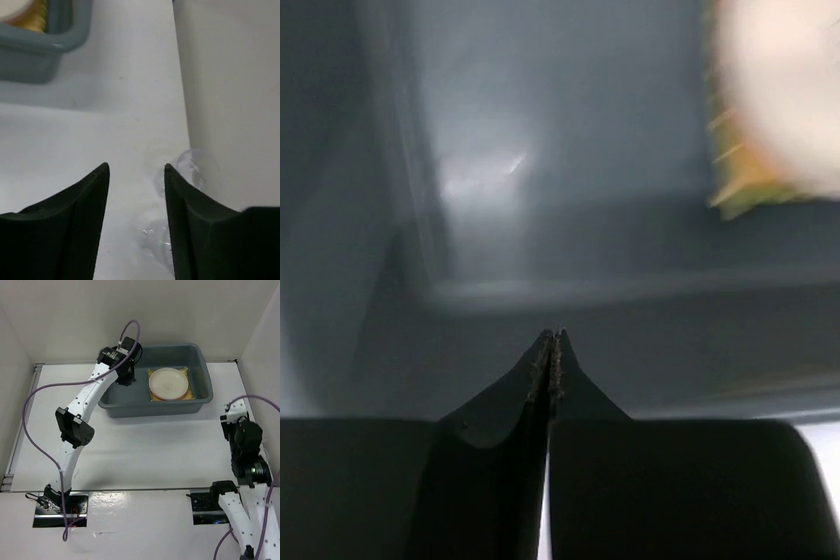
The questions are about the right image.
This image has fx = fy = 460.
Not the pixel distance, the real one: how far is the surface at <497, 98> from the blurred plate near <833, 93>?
229 mm
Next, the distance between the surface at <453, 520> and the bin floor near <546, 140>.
306 mm
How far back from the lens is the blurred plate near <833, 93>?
305 mm
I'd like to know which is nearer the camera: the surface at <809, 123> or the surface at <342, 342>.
The surface at <342, 342>
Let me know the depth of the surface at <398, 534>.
30 mm
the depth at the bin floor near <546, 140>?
323 mm
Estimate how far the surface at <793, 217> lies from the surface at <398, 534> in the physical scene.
366 mm
